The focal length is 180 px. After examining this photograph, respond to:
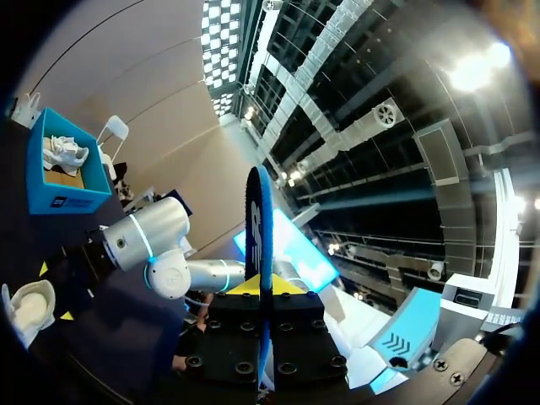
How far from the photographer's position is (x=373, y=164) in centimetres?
422.8

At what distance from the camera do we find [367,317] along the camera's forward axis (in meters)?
2.238

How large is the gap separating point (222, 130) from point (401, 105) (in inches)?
146.67

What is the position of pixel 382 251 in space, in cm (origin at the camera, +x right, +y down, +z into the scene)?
(404.2, 157.2, 525.1)

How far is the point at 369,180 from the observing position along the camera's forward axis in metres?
4.656

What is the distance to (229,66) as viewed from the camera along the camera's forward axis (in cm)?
462.1

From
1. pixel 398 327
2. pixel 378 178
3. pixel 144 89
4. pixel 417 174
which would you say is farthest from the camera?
pixel 378 178

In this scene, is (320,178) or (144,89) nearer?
(144,89)

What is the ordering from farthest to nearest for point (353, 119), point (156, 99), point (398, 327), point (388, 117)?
point (353, 119), point (388, 117), point (156, 99), point (398, 327)

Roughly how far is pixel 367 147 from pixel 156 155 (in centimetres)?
477.1

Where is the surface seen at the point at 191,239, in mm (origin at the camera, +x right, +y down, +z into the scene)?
(-967, 409, 2068)

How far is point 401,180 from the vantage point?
3.712 m

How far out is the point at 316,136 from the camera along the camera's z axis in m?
5.185

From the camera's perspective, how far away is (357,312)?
2510 millimetres

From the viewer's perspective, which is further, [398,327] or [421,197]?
[421,197]

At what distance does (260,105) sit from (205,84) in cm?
478.4

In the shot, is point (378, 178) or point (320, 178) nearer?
point (378, 178)

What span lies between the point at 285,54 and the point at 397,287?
28.515ft

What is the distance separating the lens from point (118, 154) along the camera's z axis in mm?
1748

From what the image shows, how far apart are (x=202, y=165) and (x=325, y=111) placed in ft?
12.385

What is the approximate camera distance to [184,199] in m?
2.173

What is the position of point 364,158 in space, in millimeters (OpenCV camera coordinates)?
(2695, -1363, 4391)

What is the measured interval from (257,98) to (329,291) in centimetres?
665.8
